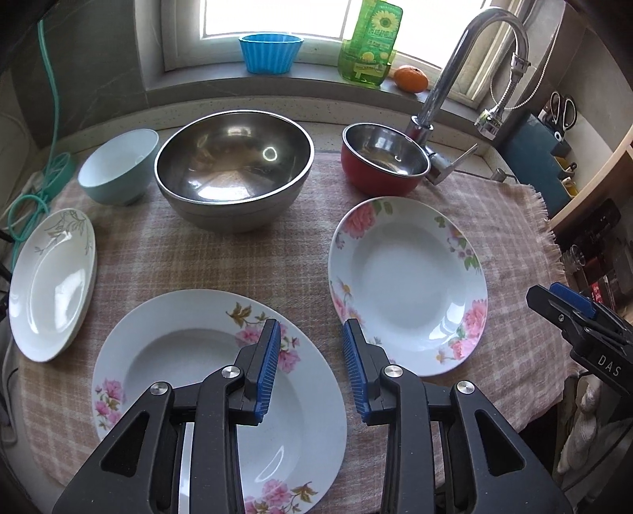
distance from camera to point (136, 297) (cm) = 18.1
d(point (198, 358), point (194, 134)) (cm) = 21.4
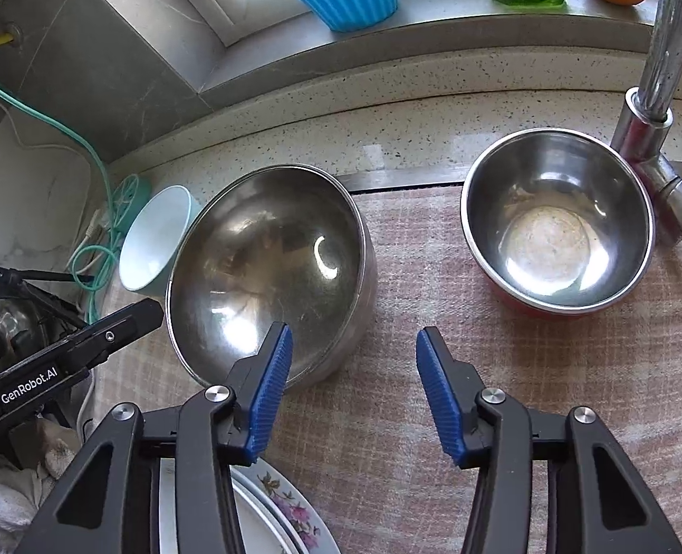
distance from camera to point (165, 397) (cm) = 27.2
d(point (165, 397), point (165, 449)) (cm) = 25.2
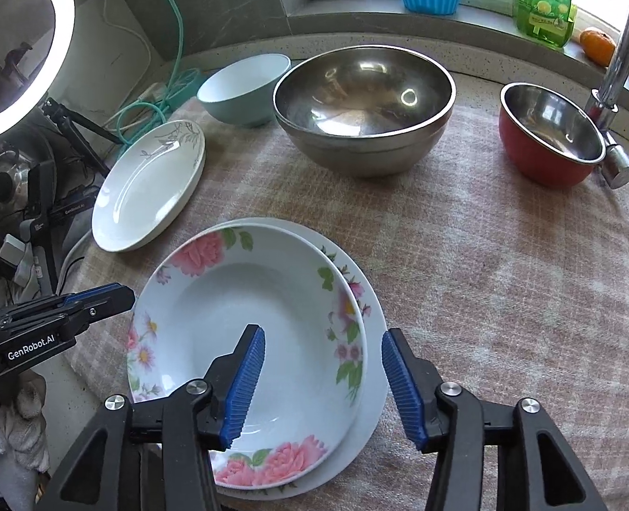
distance from camera to point (362, 352) (cm) = 13.6
d(point (527, 298), point (362, 352)) (cm) = 13.6
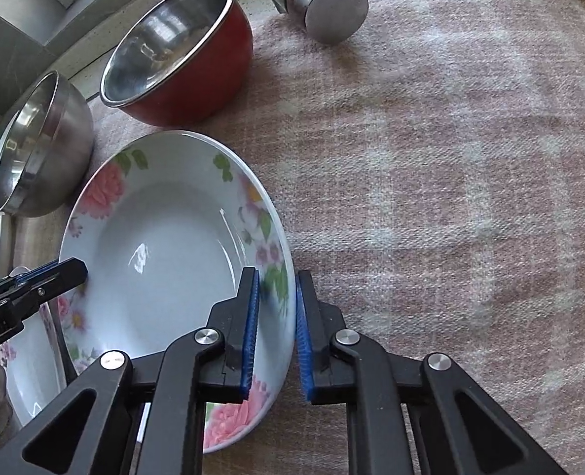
distance from camera to point (352, 388) (cm) = 7.0
d(point (352, 388), point (294, 245)) (cm) = 8.8
